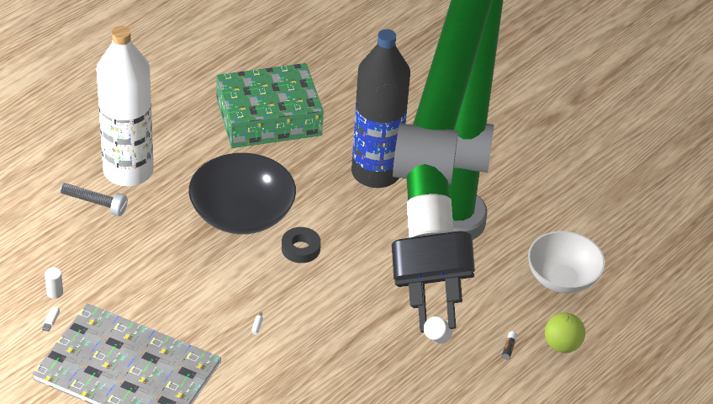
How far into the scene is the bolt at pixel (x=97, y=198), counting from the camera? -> Roughly 10.3 ft.
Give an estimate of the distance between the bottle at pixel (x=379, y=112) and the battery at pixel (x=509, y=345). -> It comes to 1.5 ft.
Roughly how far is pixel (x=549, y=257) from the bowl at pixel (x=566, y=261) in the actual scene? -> Just about 0.1 ft.
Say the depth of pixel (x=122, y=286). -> It's about 10.0 ft away.
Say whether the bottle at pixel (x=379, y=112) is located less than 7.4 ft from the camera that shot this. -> No
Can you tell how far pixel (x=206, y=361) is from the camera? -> I'd estimate 9.6 ft.
